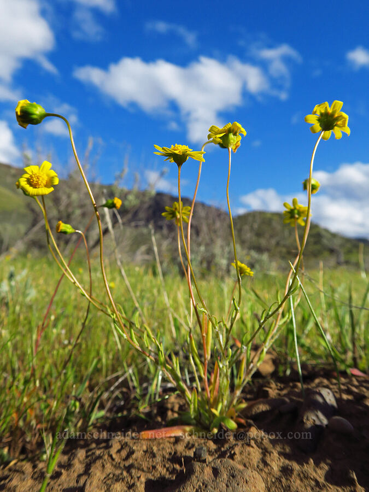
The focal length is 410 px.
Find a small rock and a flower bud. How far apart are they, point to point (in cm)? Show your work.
Small rock: at (314, 417), depth ≈ 17.6 cm
Flower bud: at (29, 113), depth ≈ 16.3 cm
Gap in the image plane ≈ 17.4 cm
Depth gap = 17.6 - 16.3 = 1.3 cm
Straight-line distance = √(gap in the image plane² + depth gap²) = √(17.4² + 1.3²) = 17.4 cm
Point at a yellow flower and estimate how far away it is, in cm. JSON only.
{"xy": [179, 153], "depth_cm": 15.8}
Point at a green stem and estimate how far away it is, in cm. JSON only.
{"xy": [100, 255], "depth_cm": 16.7}
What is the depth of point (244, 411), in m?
0.193
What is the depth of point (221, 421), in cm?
17.6
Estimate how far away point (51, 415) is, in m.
0.202
